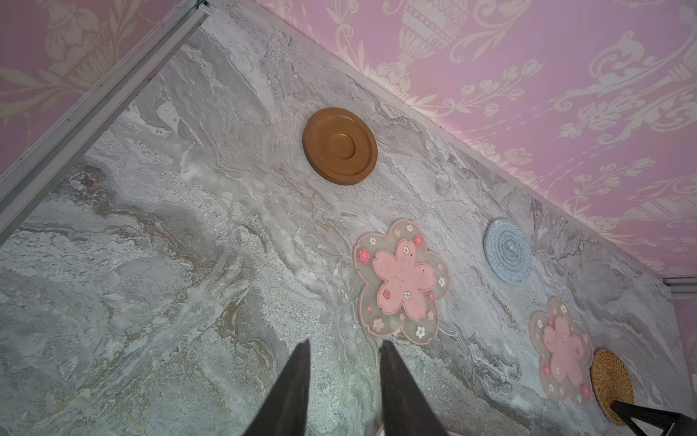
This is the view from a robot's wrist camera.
Q: What is the range offset of the spot at [200, 129] behind the spot at [225, 314]?
1: 0.07 m
2: 0.01 m
3: 0.04 m
4: 0.02 m
A: 3
Q: Relative to the spot at [63, 271], how far back does the spot at [473, 404] sit?
1: 0.05 m
2: 0.02 m
3: 0.11 m
A: 3
Q: Which object, the spot at [284, 394] or the spot at [455, 25], has more distance to the camera?
1: the spot at [455, 25]
2: the spot at [284, 394]
A: 1
Q: Taking 0.18 m as the threshold, is the spot at [615, 404] beyond it from the camera?
1: Yes
2: No
A: 1
Q: what is distance between the spot at [200, 129] and the spot at [284, 394]
1: 0.30 m
2: 2.06 m
3: 1.09 m
4: 0.57 m
A: 1
Q: If you stretched a string from the spot at [63, 271] straight to the spot at [615, 404], how long would it be?
1: 5.59 m
2: 2.86 m
3: 1.47 m
4: 0.75 m
A: 4
Q: Measure how far the spot at [473, 404] and the spot at [455, 25] are from each other.
1: 0.27 m
2: 0.47 m
A: 2
